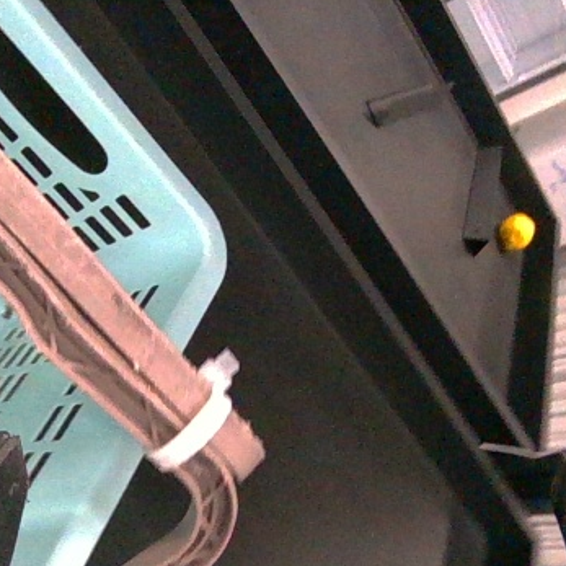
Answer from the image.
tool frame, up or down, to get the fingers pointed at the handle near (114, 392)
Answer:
down
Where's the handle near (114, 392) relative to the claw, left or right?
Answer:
left
